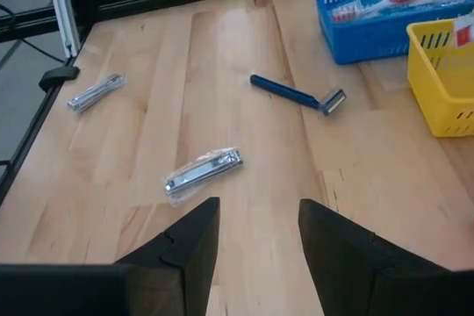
how much further forward from the jaw tips to the blue razor
(A) 19.1 cm
(B) 49.5 cm
(C) 11.9 cm
(D) 30.7 cm
A
how much do we translate the arm in the plane normal to the approach direction to target the yellow basket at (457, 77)
(A) left by 22.0 cm and down by 3.3 cm
(B) left by 22.0 cm and up by 3.3 cm
(C) right by 22.0 cm and down by 3.3 cm
(D) right by 22.0 cm and up by 3.3 cm
D
Gripper-to-blue razor alignment offset, please.
(A) right by 7.7 cm and up by 0.7 cm
(B) left by 7.7 cm and up by 0.7 cm
A
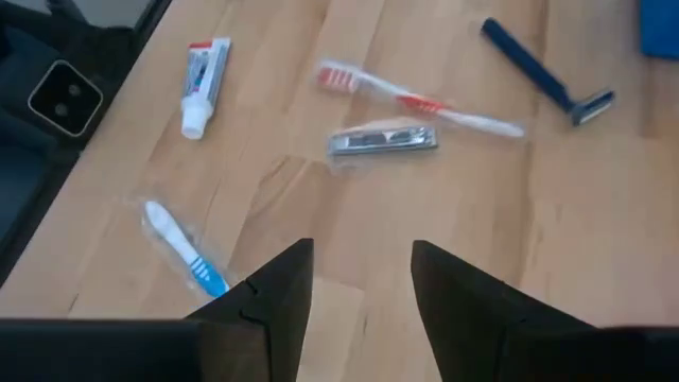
how much further forward from the jaw tips to the red-and-white toothbrush at (341, 77)
(A) 19.6 cm
(B) 10.5 cm
(C) 5.7 cm
A
how much do we translate the arm in the plane normal to the approach direction to target the blue-white toothbrush at (208, 277)
(A) left by 9.2 cm and up by 7.1 cm
(B) left by 9.2 cm and down by 7.1 cm
(C) right by 9.2 cm and up by 7.1 cm
(D) right by 9.2 cm and down by 7.1 cm
B
Gripper-to-toothpaste tube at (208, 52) alignment offset, please.
(A) left by 11.7 cm and up by 6.6 cm
(B) right by 11.7 cm and up by 6.6 cm
(C) right by 11.7 cm and down by 6.6 cm
(D) left by 11.7 cm and down by 6.6 cm
A
